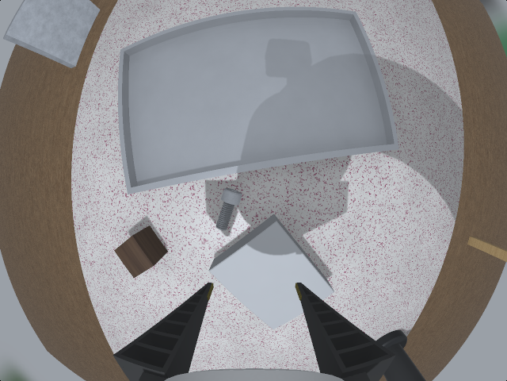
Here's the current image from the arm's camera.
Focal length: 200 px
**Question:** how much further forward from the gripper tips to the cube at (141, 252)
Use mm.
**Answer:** 30 mm

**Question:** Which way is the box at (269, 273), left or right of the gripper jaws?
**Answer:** Right

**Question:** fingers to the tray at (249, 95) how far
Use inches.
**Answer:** 6.9 in

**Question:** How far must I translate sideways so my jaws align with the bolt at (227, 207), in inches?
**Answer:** 1.0 in to the left

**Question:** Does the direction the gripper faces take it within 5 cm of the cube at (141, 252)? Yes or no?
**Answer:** No

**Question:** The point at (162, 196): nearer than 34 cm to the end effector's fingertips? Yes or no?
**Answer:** Yes

